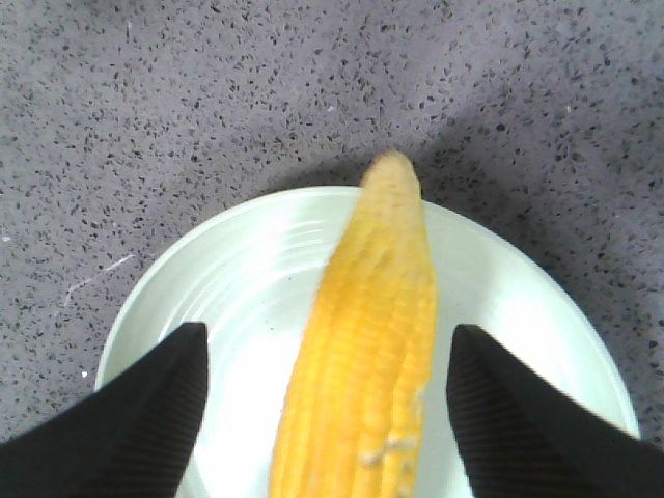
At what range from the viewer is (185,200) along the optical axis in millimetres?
219

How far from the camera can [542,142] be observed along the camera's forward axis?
0.610 ft

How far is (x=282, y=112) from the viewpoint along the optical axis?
0.207 m

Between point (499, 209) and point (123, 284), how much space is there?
0.530 feet

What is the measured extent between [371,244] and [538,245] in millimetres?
74

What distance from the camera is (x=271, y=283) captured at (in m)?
0.203

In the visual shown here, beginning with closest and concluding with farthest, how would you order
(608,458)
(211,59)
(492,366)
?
(608,458), (492,366), (211,59)

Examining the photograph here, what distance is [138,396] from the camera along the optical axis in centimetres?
8.6

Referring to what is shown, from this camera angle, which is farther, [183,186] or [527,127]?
[183,186]

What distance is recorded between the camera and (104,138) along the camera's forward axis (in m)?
0.226

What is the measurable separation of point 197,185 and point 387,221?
0.326 feet

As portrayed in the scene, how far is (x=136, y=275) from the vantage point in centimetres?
22.7

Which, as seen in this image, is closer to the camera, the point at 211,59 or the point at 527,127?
the point at 527,127

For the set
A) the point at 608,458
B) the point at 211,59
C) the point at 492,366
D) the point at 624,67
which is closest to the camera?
the point at 608,458

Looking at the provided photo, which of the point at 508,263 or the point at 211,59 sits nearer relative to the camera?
the point at 508,263

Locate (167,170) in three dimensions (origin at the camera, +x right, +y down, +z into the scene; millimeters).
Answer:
(-69, -26, 220)

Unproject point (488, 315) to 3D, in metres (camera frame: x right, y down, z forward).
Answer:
(0.057, 0.030, 0.182)

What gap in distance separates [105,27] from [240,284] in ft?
0.412

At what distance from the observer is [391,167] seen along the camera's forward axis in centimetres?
16.1

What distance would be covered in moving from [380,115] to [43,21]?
0.156 metres

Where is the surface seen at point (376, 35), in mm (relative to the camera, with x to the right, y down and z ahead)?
(18, -74, 197)

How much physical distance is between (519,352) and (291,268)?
0.088 m

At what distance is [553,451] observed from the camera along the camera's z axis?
0.071 meters
